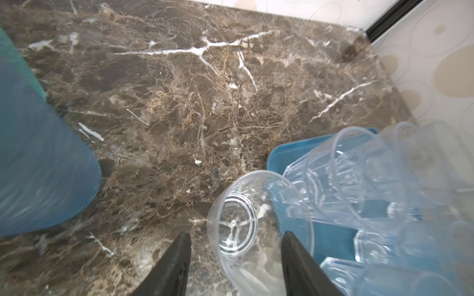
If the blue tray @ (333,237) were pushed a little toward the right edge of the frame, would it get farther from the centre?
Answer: yes
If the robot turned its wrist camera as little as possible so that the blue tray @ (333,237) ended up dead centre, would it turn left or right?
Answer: right
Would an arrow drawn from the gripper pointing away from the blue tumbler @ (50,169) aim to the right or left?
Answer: right
